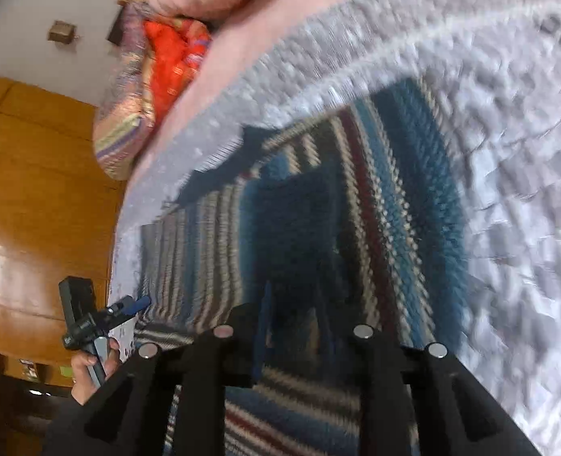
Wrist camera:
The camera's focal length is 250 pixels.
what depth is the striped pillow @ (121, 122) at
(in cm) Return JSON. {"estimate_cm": 55.3}
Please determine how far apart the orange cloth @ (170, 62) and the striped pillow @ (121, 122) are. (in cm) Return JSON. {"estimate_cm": 22.7}
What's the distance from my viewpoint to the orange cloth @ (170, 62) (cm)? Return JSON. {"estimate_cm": 56.4}
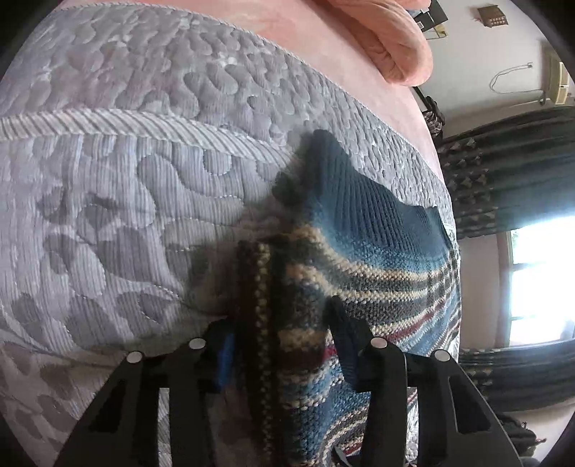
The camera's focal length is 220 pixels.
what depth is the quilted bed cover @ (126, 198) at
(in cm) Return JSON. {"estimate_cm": 7.8}
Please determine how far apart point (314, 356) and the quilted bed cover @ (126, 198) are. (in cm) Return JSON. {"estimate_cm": 11.1}
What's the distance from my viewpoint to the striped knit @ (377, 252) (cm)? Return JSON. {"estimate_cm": 15.8}
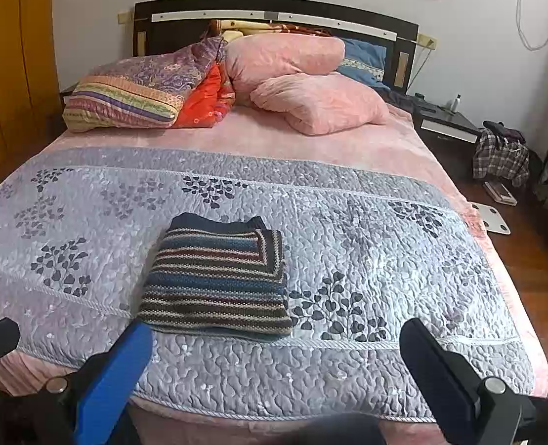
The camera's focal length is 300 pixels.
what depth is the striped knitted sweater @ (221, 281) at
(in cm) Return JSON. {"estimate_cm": 52.7}
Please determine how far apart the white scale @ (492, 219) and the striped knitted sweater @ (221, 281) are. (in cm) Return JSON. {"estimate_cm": 195.8}
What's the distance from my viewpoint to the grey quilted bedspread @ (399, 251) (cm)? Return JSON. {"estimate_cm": 67.8}
